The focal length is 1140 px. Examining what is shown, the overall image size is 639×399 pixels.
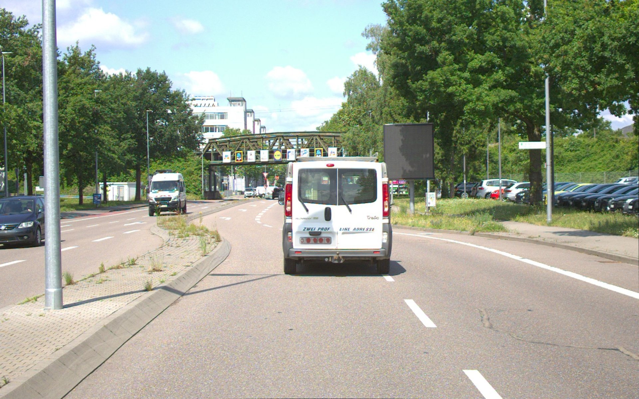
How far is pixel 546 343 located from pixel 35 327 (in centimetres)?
501

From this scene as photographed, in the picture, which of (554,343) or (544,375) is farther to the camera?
(554,343)

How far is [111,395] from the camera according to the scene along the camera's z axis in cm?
837

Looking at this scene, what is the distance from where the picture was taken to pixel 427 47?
48.3m

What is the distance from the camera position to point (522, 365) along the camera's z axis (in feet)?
32.3

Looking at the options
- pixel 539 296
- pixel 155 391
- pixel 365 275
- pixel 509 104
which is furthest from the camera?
pixel 509 104

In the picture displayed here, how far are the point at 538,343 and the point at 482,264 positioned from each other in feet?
38.3

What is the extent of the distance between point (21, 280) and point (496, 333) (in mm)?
10884

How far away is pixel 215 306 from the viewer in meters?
14.6

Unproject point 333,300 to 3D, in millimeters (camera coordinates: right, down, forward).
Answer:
(225, 1427, 15610)

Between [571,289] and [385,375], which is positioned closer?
[385,375]

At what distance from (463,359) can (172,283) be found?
21.9 ft

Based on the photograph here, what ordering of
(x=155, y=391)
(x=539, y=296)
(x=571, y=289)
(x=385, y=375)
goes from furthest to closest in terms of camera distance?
(x=571, y=289) > (x=539, y=296) > (x=385, y=375) > (x=155, y=391)

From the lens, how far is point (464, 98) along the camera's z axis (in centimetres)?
4947

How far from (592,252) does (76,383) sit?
20.8 m

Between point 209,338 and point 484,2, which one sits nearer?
point 209,338

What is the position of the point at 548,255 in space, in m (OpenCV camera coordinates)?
(5.40, 1.38, 26.61)

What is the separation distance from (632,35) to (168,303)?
1889cm

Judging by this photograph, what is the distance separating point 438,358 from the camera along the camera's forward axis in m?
10.2

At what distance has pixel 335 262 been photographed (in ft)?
60.8

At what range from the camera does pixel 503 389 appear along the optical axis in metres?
8.77

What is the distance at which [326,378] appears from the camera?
910 cm

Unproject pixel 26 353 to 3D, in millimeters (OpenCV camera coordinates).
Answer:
(-2341, 1267, 9174)
